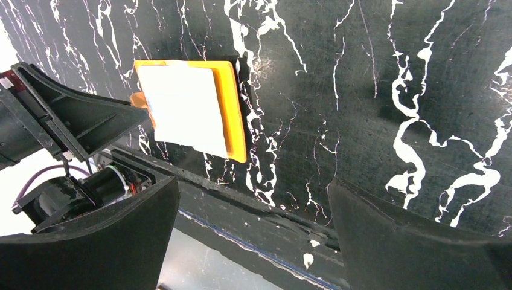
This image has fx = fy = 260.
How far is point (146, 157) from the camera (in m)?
0.422
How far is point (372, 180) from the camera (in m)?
0.217
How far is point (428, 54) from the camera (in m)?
0.158
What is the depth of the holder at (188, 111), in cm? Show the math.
Actual size ≈ 9.7 cm
Opposite edges: (190, 60), (190, 146)
Size in the image = 146 - 60 = 86 px
Distance = focal length · actual size / size in the image = 260 · 9.7 / 86 = 29.3 cm
